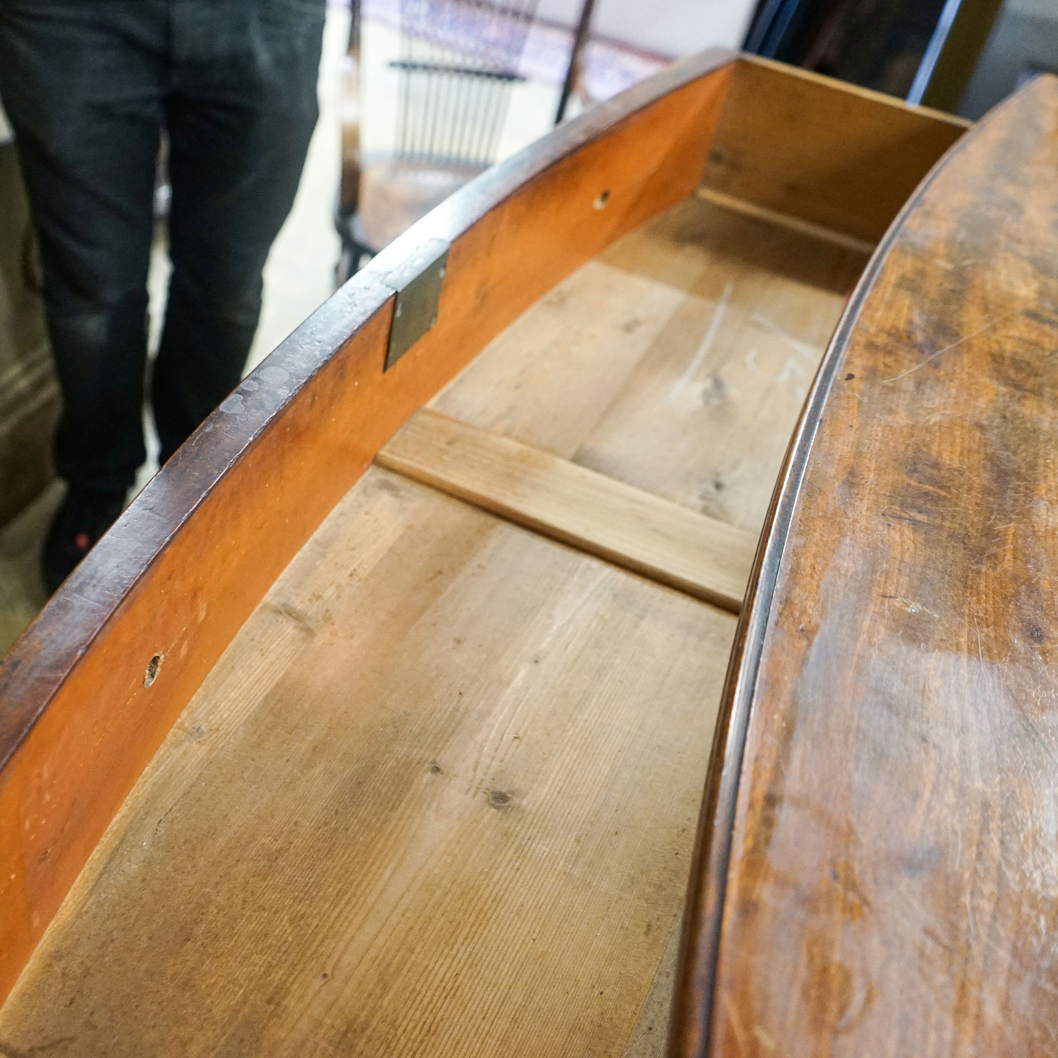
estimated depth of the black shoe @ (76, 531) (meters)	2.00
